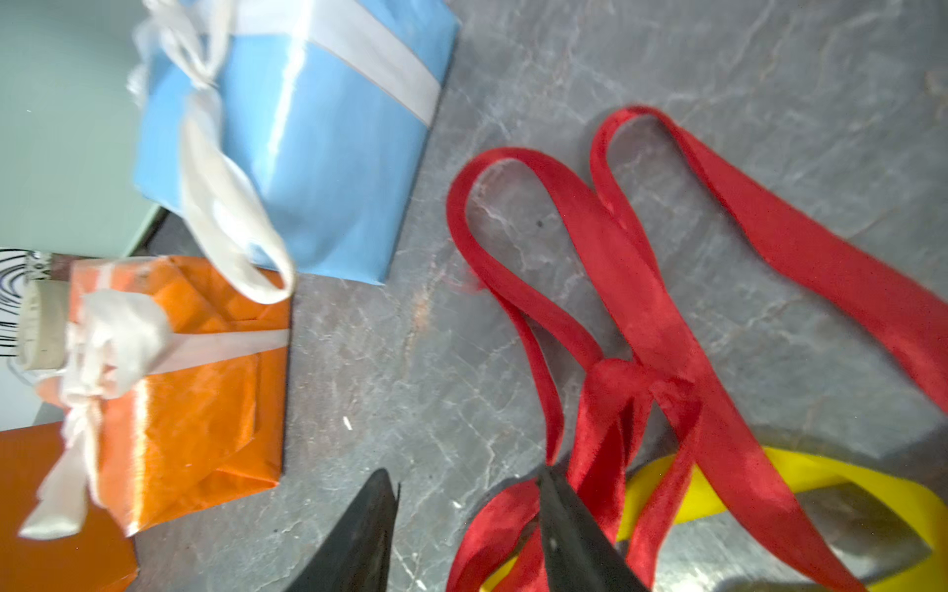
[request] If the end effector wanted to touch the white ribbon at x=123, y=344, how should it shift along each of its own axes in cm?
[reply] Seen from the gripper's frame, the fingertips reach the white ribbon at x=123, y=344 by moving 14.5 cm left, 0.8 cm up and 5.2 cm forward.
